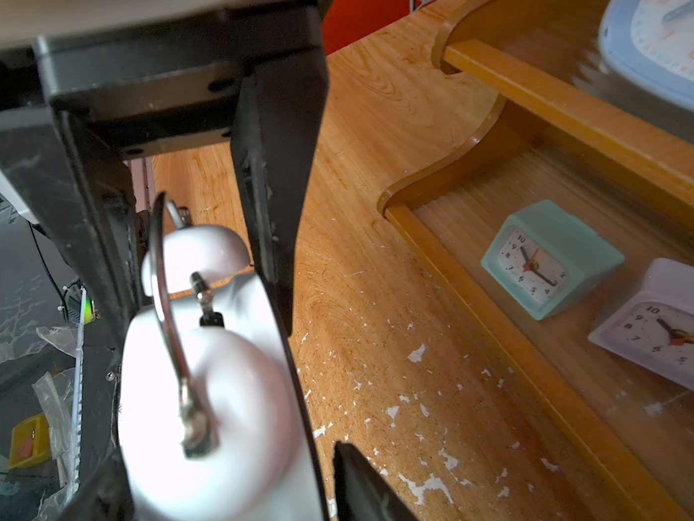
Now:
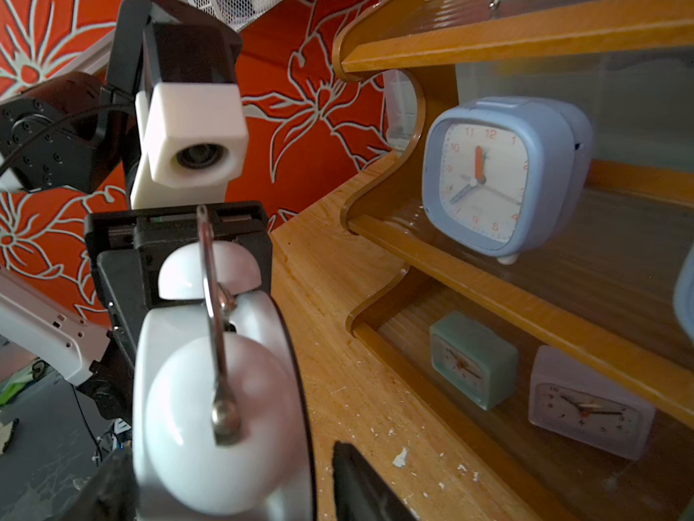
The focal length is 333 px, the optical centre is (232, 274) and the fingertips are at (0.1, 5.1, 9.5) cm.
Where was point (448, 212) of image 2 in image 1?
[637, 40]
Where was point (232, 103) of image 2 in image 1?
out of view
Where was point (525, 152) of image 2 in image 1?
out of view
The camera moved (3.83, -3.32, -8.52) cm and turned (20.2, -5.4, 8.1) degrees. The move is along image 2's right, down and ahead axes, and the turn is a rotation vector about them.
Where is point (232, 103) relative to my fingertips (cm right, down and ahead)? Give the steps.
Same point in image 1: out of view, so can't triangulate
Depth by eye ≈ 12.4 cm
Right of the camera ≈ 0.0 cm
Down from the camera ≈ -5.9 cm
Offset = (right, down, depth) − fingertips = (0.0, -5.9, 12.4) − (0.1, 5.1, 9.5) = (-0.1, -11.0, 2.9) cm
Between the fingers? no
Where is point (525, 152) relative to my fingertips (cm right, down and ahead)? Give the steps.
Same point in image 1: out of view, so can't triangulate
Depth by eye ≈ 18.9 cm
Right of the camera ≈ 16.7 cm
Down from the camera ≈ -6.4 cm
Offset = (right, down, depth) − fingertips = (16.7, -6.4, 18.9) − (0.1, 5.1, 9.5) = (16.6, -11.5, 9.4) cm
Between the fingers? no
